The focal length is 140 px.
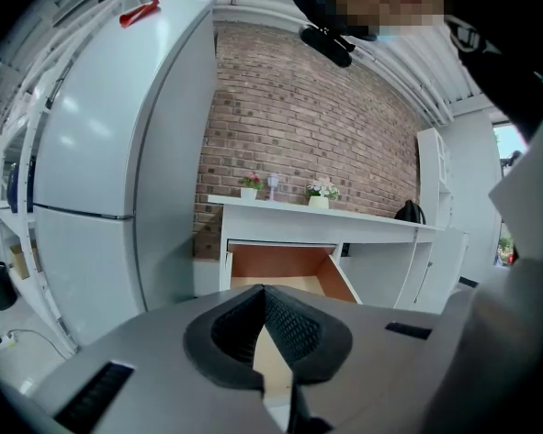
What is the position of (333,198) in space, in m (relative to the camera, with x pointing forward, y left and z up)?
(0.861, -0.398, 0.118)

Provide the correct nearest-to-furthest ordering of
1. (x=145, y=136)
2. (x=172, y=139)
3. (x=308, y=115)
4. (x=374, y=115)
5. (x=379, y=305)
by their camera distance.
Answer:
(x=145, y=136), (x=172, y=139), (x=379, y=305), (x=308, y=115), (x=374, y=115)

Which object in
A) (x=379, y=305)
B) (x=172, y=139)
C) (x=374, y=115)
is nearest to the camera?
(x=172, y=139)

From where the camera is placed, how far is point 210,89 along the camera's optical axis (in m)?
0.58

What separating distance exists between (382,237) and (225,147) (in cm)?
92.0

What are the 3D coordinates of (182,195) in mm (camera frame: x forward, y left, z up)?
(532, 381, 90)

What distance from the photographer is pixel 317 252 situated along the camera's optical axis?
0.37 metres

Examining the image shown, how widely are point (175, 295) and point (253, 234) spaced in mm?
503

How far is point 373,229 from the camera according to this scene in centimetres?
41.0

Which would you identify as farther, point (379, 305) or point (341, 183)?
point (341, 183)

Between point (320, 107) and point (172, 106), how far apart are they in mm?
1040

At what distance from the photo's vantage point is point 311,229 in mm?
341

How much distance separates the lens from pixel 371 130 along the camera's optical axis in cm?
103.5

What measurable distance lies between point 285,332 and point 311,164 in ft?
3.26

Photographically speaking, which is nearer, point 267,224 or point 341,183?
point 267,224

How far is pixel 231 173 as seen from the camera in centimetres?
81.2

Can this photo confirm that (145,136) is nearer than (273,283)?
Yes

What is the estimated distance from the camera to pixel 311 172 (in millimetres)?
931

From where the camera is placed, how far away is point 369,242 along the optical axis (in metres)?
0.42

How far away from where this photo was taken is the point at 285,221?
31.9cm

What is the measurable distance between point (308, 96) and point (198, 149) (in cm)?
90.2

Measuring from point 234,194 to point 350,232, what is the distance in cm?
66.7

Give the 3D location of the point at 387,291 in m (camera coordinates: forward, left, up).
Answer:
(0.630, -0.676, -0.433)
